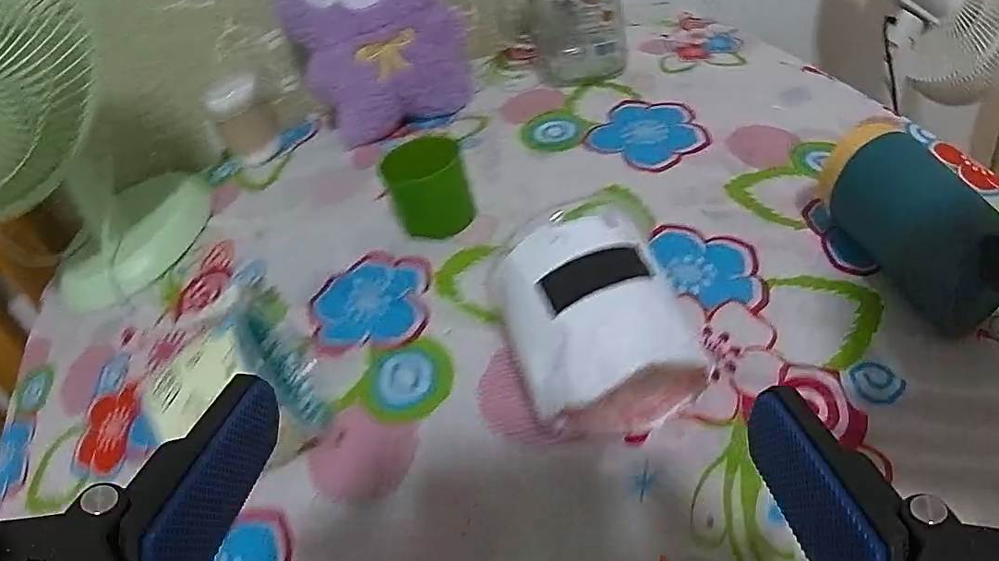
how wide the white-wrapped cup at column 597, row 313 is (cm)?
around 6.6 cm
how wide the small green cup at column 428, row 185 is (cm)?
around 4.6 cm
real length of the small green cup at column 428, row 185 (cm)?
around 6.7 cm
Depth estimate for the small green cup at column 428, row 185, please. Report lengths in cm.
around 32.2 cm
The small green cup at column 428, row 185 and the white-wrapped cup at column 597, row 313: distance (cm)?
around 15.9 cm
